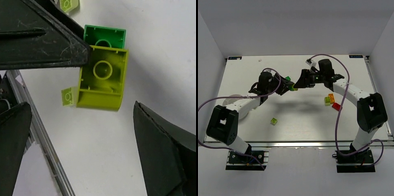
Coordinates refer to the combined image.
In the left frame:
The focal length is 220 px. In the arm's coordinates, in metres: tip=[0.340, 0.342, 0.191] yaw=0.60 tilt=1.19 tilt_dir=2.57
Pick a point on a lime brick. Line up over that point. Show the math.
Lime brick: pixel (103, 79)
Going straight down, the gripper lands at: (92, 108)
Offset right in the picture ≈ 0.011 m
Offset up in the picture ≈ 0.020 m
Picture right, in the arm's axes = (cos(yaw), sin(yaw)) = (cos(0.60), sin(0.60)) = (0.825, 0.565)
Picture up, in the arm's axes = (-sin(yaw), cos(yaw)) = (-0.565, 0.825)
Move = offset right · picture right + offset up · picture up = 0.011 · (0.825, 0.565) + 0.020 · (-0.565, 0.825) = (-0.002, 0.023) m
Goal = tip + move = (0.340, 0.342) + (-0.002, 0.023) = (0.338, 0.365) m
Distance to move = √((-0.002)² + 0.023²) = 0.023 m
Lined up before moving (within 0.02 m)? 0.023 ≥ 0.02, so no
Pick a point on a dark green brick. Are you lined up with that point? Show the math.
Dark green brick: pixel (105, 36)
Going straight down, the gripper lands at: (92, 108)
Offset right in the picture ≈ 0.003 m
Offset up in the picture ≈ 0.055 m
Picture right, in the arm's axes = (cos(yaw), sin(yaw)) = (cos(0.60), sin(0.60)) = (0.825, 0.565)
Picture up, in the arm's axes = (-sin(yaw), cos(yaw)) = (-0.565, 0.825)
Move = offset right · picture right + offset up · picture up = 0.003 · (0.825, 0.565) + 0.055 · (-0.565, 0.825) = (-0.029, 0.047) m
Goal = tip + move = (0.340, 0.342) + (-0.029, 0.047) = (0.311, 0.389) m
Distance to move = √((-0.029)² + 0.047²) = 0.055 m
Lined up (within 0.02 m)? 0.055 ≥ 0.02, so no
